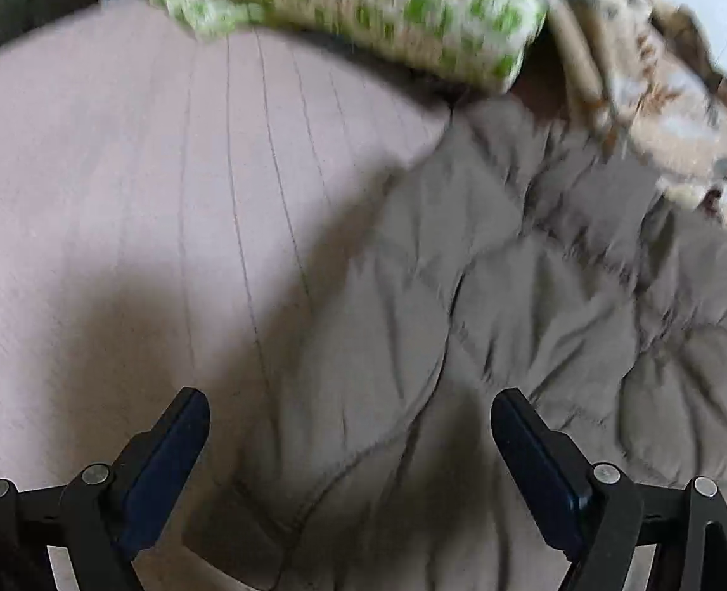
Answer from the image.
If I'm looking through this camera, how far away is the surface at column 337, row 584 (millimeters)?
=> Estimated at 88 millimeters.
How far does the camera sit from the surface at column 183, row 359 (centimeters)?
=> Roughly 17.0 centimeters from the viewpoint.
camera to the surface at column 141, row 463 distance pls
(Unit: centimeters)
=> Looks like 7.0 centimeters.
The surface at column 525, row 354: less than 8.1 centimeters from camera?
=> no
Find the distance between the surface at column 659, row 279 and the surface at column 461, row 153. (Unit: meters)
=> ~0.133 meters
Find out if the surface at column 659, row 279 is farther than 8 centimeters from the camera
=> yes
